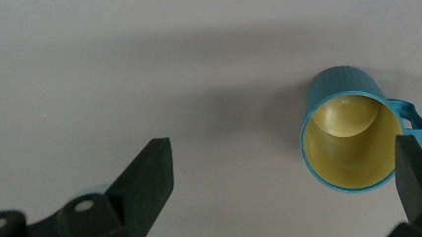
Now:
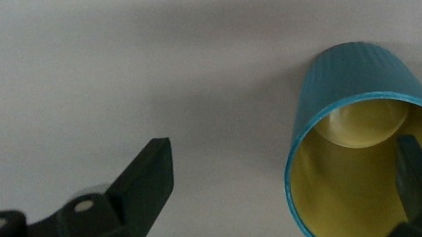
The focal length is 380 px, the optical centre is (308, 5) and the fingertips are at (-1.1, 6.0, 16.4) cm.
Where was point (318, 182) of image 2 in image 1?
[321, 157]
